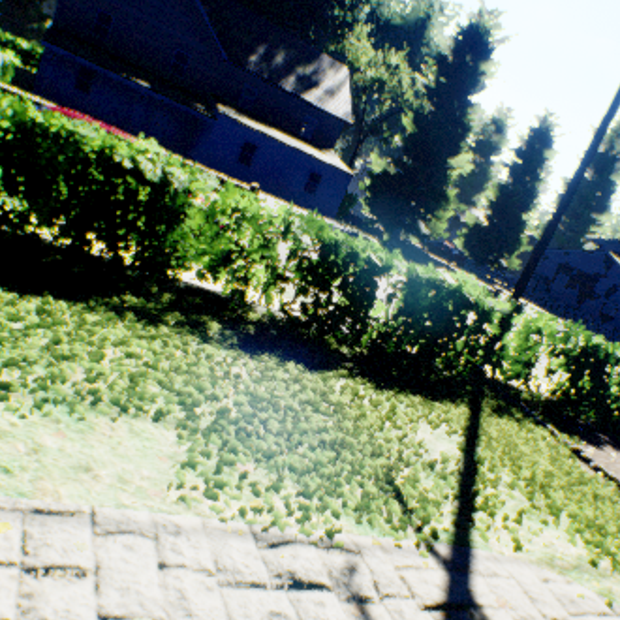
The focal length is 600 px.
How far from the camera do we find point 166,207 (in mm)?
8336

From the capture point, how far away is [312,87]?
151 feet

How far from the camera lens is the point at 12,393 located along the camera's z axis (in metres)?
4.80

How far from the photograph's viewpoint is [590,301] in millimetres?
50767

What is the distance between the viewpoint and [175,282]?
861 cm

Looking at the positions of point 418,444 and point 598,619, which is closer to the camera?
point 598,619

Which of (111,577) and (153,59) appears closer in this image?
(111,577)

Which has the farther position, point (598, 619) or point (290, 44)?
point (290, 44)

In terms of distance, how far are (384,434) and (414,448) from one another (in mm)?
402

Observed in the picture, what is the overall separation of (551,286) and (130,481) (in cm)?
5442

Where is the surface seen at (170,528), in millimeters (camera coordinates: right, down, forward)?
(-912, 1451, 3977)

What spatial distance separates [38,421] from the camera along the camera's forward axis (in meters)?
4.58

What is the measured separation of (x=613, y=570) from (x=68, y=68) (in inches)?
1654

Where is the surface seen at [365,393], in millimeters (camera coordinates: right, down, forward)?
(800, 1186, 8364)

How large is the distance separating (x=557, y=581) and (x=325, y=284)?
5.65 metres

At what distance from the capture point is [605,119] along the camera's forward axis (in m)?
12.3

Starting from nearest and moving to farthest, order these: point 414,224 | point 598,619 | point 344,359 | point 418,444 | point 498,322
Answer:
1. point 598,619
2. point 418,444
3. point 344,359
4. point 498,322
5. point 414,224

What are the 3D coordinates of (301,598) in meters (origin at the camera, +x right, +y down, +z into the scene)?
(-0.05, 1.87, 3.82)

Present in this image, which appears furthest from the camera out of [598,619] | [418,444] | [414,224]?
[414,224]

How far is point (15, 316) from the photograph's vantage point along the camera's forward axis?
236 inches

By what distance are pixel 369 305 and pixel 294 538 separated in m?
5.90

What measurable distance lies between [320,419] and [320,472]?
3.81 ft

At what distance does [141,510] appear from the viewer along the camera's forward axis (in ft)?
13.3
